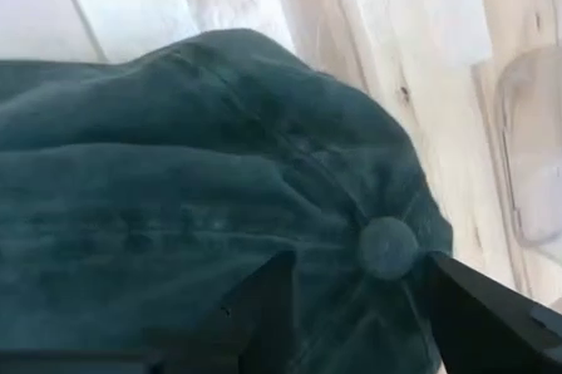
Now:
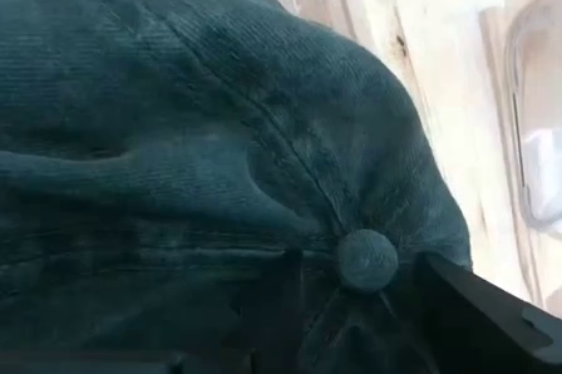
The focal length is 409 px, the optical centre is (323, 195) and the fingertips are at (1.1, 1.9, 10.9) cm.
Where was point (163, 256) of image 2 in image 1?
[212, 239]
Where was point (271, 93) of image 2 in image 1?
[293, 126]
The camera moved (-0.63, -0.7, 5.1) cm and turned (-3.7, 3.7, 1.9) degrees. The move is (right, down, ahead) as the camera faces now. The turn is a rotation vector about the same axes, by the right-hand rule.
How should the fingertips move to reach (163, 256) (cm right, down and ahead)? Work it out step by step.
Match in image 1: (212, 239)
Lens distortion: small
Without the rotation = (212, 239) rotated by (3.7, -3.7, -1.9) degrees = (185, 217)
Shift in y = 217 - 256 = -39 px
Pixels from centre = 217 - 195 = 22 px
Depth = (focal length * move down - pixels from centre * move ahead) / shift = (409 * (-0.7) - 22 * 5.1) / (-39) = (-286.3 - 112.2) / (-39) = -398.5 / (-39) = 10.2 cm
Right of the camera = (x - centre x) * depth / focal length = (163 - 323) * 10.2 / 409 = -4.0 cm
Down from the camera = (y - centre y) * depth / focal length = (256 - 195) * 10.2 / 409 = 1.5 cm
Offset = (right, down, depth) - fingertips = (-4.0, 1.5, 10.2) - (1.1, 1.9, 10.9) = (-5.1, -0.4, -0.7) cm
If I closed now, would that point be between the fingertips? no
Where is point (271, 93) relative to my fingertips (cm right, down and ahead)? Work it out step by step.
Match in image 1: (293, 126)
Lens distortion: small
Without the rotation = (293, 126) rotated by (3.7, -3.7, -1.9) degrees = (263, 99)
Shift in x = 263 - 271 = -8 px, too small to triangulate
Depth by eye ≈ 10.1 cm
Right of the camera = (x - centre x) * depth / focal length = (271 - 323) * 10.1 / 409 = -1.3 cm
Down from the camera = (y - centre y) * depth / focal length = (93 - 195) * 10.1 / 409 = -2.5 cm
Offset = (right, down, depth) - fingertips = (-1.3, -2.5, 10.1) - (1.1, 1.9, 10.9) = (-2.4, -4.4, -0.8) cm
If I closed now, would that point be between the fingertips? no
